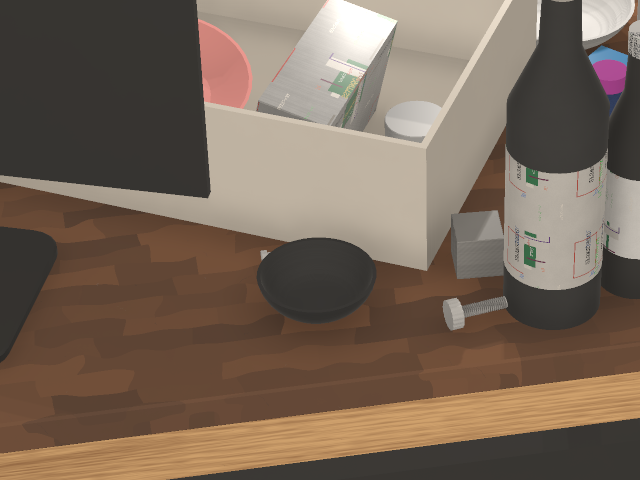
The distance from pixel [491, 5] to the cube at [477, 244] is 0.3 m.
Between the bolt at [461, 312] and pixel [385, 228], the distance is 0.1 m.
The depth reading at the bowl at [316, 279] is 1.9 m.
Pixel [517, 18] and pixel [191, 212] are 0.3 m apart.
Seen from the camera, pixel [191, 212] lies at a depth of 2.0 m.
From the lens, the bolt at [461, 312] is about 1.8 m away.
